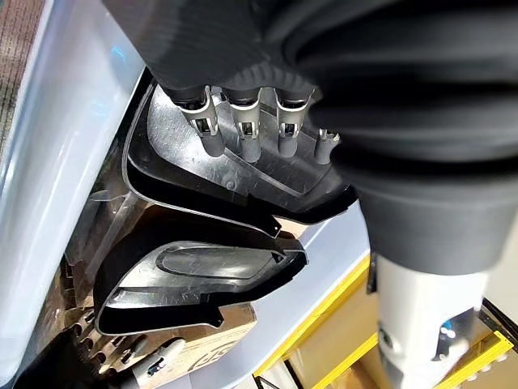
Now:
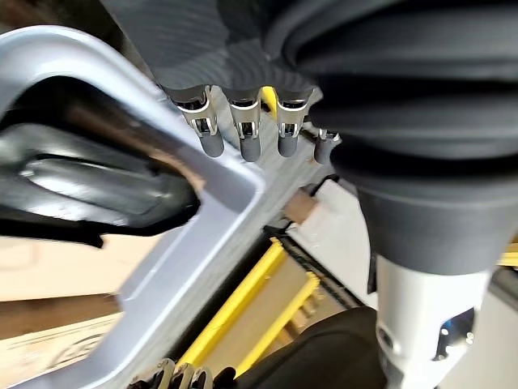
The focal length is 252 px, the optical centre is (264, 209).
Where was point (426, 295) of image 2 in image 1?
on the gripper
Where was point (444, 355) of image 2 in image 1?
on the gripper
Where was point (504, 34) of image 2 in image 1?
on the gripper
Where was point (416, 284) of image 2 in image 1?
on the gripper
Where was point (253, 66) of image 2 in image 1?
on the gripper
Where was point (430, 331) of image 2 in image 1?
on the gripper
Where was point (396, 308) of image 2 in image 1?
on the gripper
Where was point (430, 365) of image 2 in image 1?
on the gripper
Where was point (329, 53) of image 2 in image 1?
on the gripper
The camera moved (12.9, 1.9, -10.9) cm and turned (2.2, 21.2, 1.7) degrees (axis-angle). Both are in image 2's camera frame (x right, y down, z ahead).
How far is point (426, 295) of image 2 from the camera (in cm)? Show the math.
Match in image 1: it moves with the camera, so can't triangulate
Depth by eye: about 6.8 cm
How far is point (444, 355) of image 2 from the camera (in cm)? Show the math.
Match in image 1: it moves with the camera, so can't triangulate
Depth by eye: about 7.4 cm
